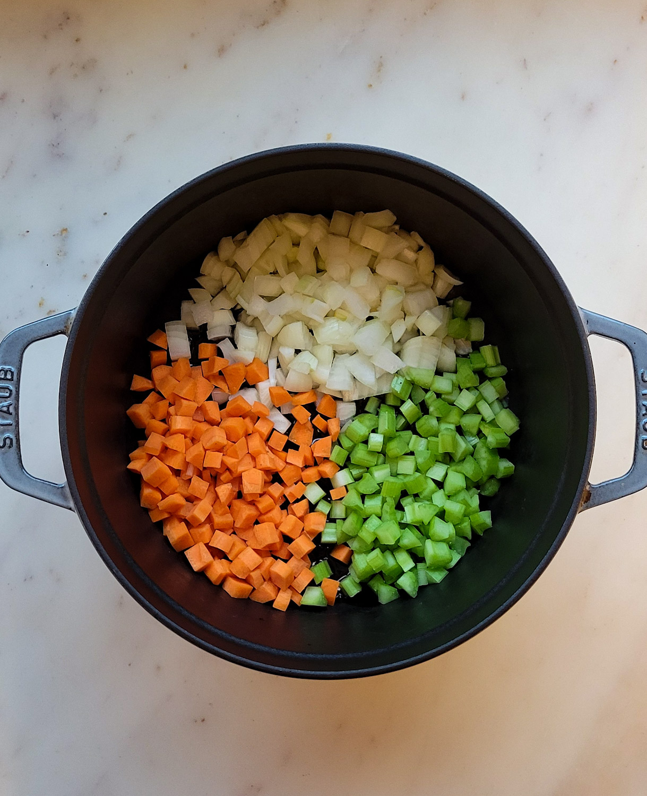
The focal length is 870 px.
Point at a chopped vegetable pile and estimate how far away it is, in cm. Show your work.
Position in the image: (321, 415)
Edges: (296, 603), (347, 214)
Apparent size = sqrt((347 - 296)^2 + (603 - 214)^2) = 392 px
Real size: about 21.6 cm
Depth = focal length * real size / apparent size = 870 * 21.6 / 392 = 47.9 cm
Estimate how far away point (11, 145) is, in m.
0.49
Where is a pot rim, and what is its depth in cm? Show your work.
Position in the image: (138, 569)
Edges: (241, 665), (412, 155)
Apparent size = sqrt((412 - 241)^2 + (665 - 155)^2) = 538 px
Real size: about 24.8 cm
Depth = focal length * real size / apparent size = 870 * 24.8 / 538 = 40.1 cm
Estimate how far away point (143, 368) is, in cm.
49.2
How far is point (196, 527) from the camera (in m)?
0.47
